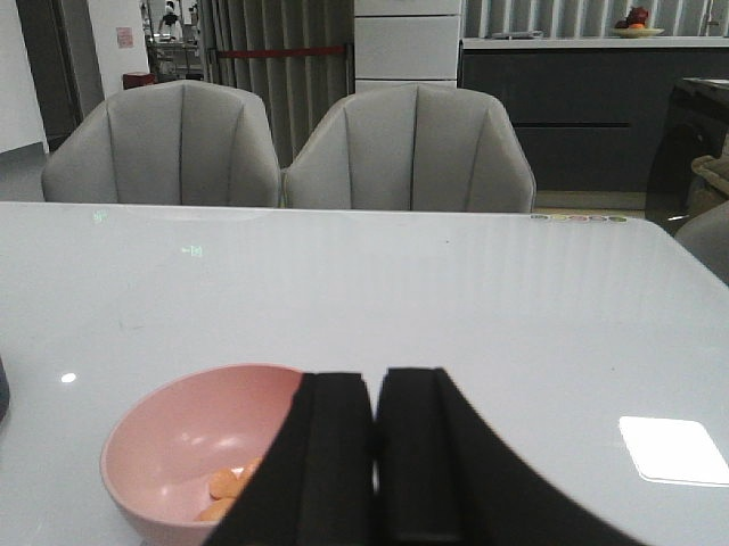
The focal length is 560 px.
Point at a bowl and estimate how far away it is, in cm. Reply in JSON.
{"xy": [194, 445], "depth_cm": 36.5}
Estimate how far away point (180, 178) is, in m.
1.23
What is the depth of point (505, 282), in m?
0.64
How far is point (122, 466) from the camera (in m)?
0.32
